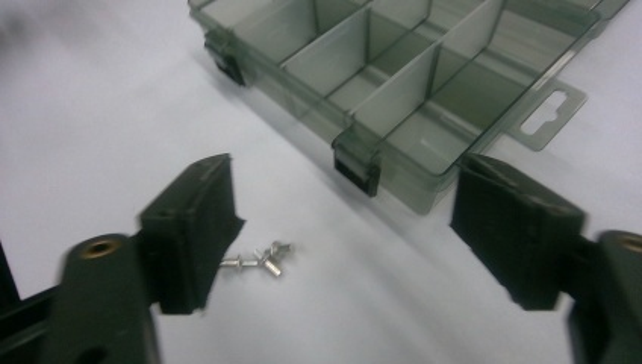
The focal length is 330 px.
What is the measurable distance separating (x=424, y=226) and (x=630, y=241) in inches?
3.78

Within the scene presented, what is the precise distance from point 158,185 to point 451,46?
0.599ft

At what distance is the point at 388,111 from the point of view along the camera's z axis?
171 millimetres

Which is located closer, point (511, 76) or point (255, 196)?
point (255, 196)

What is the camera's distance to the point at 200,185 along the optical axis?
0.079 m

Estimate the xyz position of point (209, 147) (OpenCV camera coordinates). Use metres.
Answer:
(-0.067, -0.021, 0.200)

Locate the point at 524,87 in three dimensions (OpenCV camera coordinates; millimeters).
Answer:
(91, -42, 144)

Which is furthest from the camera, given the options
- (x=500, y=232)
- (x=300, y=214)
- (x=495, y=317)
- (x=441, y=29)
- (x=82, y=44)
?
(x=82, y=44)

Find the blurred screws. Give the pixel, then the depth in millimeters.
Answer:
(261,258), 161 millimeters

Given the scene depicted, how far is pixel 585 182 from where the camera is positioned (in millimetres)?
162

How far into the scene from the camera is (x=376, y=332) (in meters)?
0.136

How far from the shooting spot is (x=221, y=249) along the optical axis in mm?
88

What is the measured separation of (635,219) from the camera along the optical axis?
0.490 ft

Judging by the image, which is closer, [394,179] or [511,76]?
[394,179]

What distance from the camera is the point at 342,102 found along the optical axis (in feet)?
0.673

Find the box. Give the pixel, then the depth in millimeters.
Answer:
[424, 84], 181 millimeters

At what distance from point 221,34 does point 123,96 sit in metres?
0.097

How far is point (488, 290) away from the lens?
5.46 inches

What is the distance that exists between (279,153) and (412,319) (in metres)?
0.110
